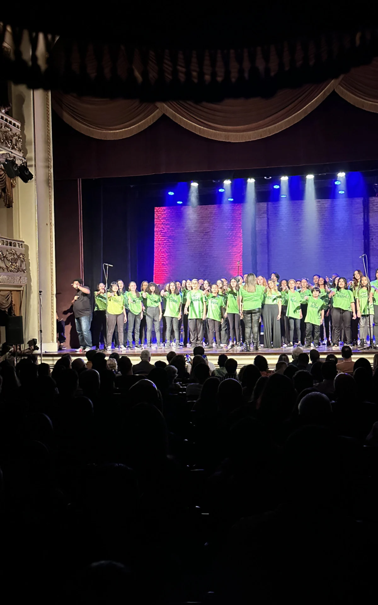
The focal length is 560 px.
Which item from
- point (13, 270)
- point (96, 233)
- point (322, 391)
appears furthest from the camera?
point (96, 233)

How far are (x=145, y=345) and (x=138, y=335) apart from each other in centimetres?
56

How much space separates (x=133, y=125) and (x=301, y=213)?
5.95 metres

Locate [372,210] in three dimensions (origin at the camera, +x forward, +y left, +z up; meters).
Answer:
(15.23, -4.96, 2.50)

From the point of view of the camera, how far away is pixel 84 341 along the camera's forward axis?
40.9 feet

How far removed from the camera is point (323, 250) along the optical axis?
15.7 meters

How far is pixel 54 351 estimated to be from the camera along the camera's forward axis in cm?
1202

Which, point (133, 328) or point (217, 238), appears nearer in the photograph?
point (133, 328)

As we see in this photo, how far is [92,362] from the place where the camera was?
6297 mm

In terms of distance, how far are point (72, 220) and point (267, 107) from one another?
16.5 feet

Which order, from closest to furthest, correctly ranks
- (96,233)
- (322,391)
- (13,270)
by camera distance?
(322,391) → (13,270) → (96,233)

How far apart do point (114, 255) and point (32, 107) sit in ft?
13.4

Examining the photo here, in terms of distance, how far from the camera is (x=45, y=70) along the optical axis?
11367 mm

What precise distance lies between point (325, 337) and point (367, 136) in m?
4.69

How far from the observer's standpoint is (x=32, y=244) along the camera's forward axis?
40.2 feet

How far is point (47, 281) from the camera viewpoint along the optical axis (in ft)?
41.5

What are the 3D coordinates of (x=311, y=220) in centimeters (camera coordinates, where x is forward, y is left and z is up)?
(1580, -342, 231)

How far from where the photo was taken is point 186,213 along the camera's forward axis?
16.0m

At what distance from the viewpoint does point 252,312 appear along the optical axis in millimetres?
11805

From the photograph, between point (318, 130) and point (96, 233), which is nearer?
point (318, 130)

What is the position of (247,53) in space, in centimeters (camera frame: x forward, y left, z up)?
(1113, -116, 492)

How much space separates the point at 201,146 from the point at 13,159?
3946mm
